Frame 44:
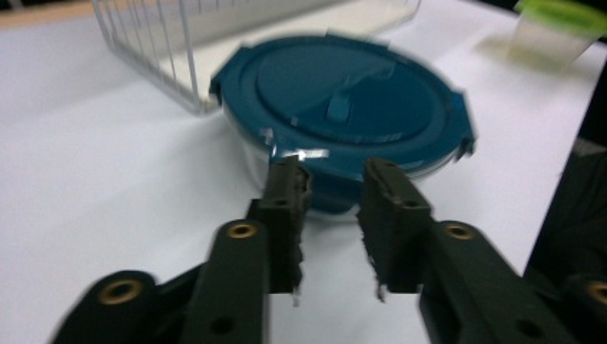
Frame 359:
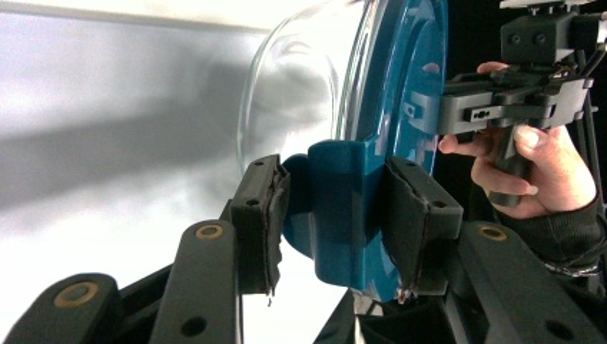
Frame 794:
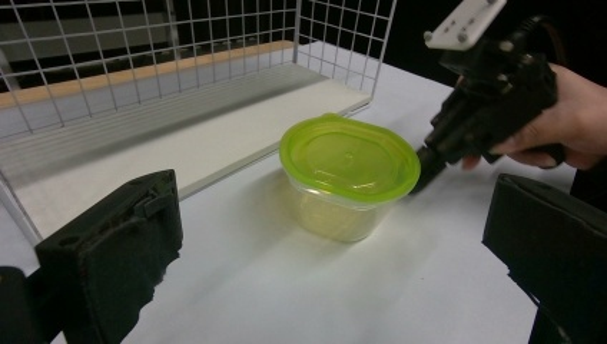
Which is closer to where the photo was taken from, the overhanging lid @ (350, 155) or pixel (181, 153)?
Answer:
the overhanging lid @ (350, 155)
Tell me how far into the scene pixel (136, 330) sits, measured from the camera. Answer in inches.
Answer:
around 7.0 in
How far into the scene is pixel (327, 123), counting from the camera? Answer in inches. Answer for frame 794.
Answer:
around 9.8 in
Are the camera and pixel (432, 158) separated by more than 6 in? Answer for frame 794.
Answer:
yes
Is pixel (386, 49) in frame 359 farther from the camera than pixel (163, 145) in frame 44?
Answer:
no
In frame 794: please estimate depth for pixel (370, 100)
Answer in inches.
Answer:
around 17.4 in
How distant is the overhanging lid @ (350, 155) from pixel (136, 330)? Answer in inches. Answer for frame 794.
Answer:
around 7.2 in
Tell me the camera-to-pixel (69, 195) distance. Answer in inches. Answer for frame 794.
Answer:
around 9.2 in
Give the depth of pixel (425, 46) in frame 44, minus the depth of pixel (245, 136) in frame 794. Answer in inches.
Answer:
3.5 in
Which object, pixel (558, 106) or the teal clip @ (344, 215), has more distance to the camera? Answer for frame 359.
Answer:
pixel (558, 106)
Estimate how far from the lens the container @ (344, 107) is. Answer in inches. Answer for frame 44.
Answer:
around 6.7 in
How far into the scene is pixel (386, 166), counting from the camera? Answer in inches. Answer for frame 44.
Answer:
around 3.7 in
